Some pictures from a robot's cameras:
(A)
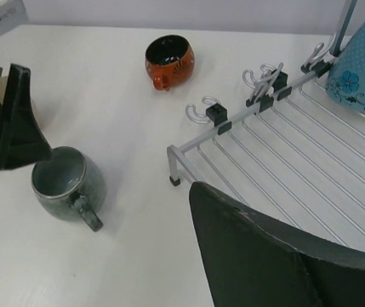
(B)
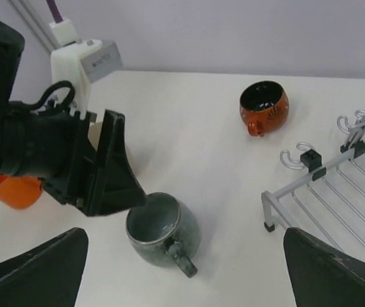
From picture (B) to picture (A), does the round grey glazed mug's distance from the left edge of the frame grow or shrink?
shrink

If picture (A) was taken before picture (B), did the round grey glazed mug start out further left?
yes

